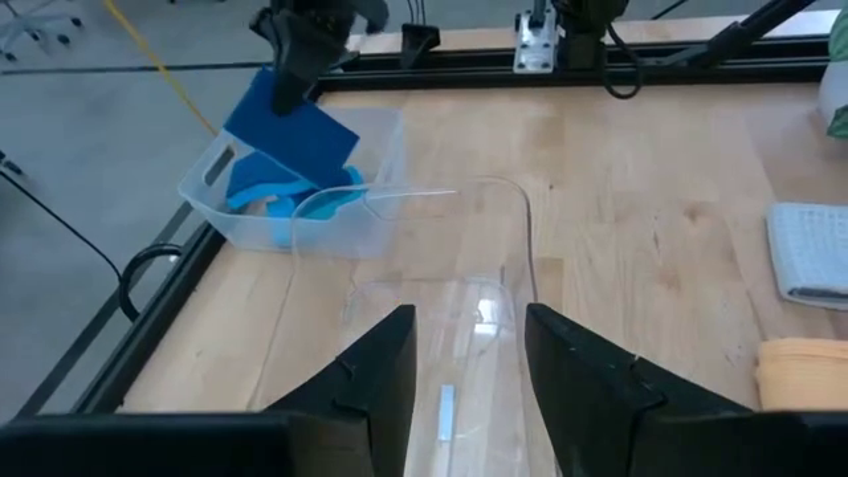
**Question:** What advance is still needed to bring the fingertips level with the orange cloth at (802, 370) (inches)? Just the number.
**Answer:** 5.0

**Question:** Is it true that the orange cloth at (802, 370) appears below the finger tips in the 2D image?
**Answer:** yes

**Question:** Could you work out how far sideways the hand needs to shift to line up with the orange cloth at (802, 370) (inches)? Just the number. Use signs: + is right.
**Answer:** 8.8

